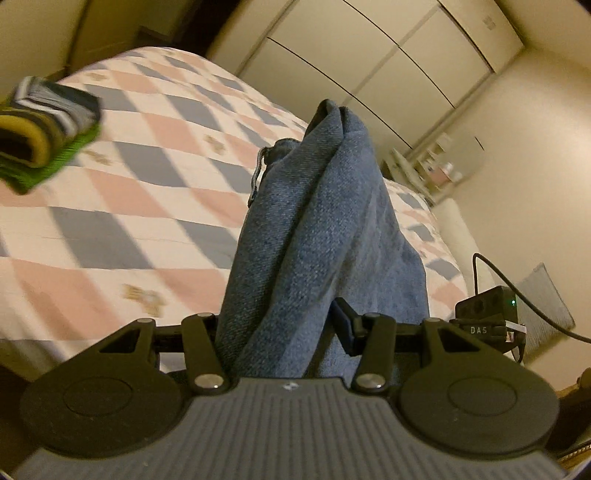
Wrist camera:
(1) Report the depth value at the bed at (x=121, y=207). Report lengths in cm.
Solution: 46.6 cm
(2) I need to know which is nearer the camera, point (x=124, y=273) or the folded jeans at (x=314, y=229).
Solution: the folded jeans at (x=314, y=229)
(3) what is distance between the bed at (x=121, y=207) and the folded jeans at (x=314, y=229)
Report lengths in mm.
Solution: 505 mm
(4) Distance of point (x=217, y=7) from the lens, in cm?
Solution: 245.7 cm
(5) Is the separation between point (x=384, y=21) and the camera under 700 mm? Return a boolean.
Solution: false
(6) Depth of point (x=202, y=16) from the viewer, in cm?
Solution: 251.2 cm
